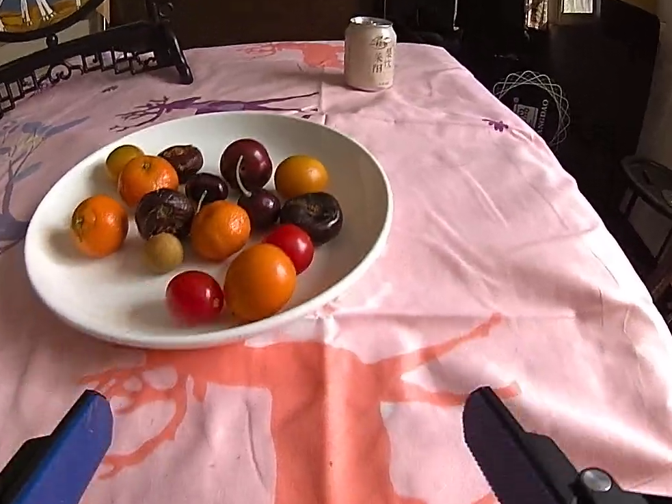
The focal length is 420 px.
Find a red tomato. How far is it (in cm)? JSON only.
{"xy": [290, 238], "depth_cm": 23.8}
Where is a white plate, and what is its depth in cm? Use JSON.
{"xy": [111, 299], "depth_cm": 24.4}
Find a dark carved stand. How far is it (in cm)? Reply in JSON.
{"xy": [138, 46], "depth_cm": 54.0}
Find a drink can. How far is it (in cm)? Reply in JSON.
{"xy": [370, 37], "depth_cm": 44.1}
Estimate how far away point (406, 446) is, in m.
0.179
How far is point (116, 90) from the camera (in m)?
0.539
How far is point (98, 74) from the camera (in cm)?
60.6
